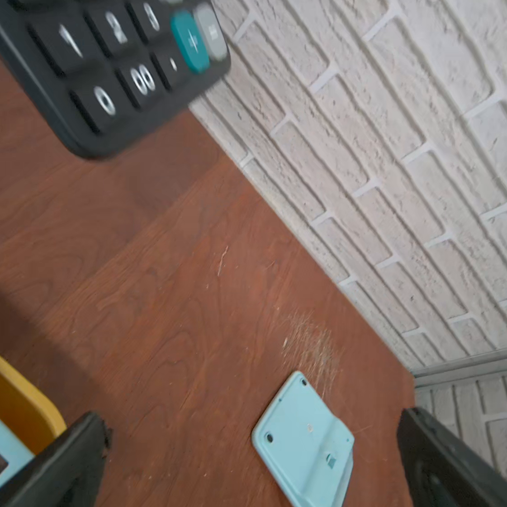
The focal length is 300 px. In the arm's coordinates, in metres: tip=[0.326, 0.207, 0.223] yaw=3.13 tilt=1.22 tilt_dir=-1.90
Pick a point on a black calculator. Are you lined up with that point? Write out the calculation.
Black calculator: pixel (112, 57)
Going straight down, the gripper lands at: (67, 465)
Gap right in the picture ≈ -0.080 m (measured parallel to the ground, though from here the point appears right of the landing spot)
Gap up in the picture ≈ 0.131 m
Picture right, in the arm's axes = (cos(yaw), sin(yaw)) = (cos(3.13), sin(3.13)) = (-1.000, 0.012)
Picture up, in the arm's axes = (-sin(yaw), cos(yaw)) = (-0.012, -1.000)
Move = gap right · picture right + gap up · picture up = -0.080 · (-1.000, 0.012) + 0.131 · (-0.012, -1.000) = (0.078, -0.132) m
Goal = tip + move = (0.326, 0.207) + (0.078, -0.132) = (0.404, 0.075) m
Length of the move = √(0.078² + (-0.132)²) = 0.153 m
Lined up (within 0.02 m)? 0.153 ≥ 0.02, so no
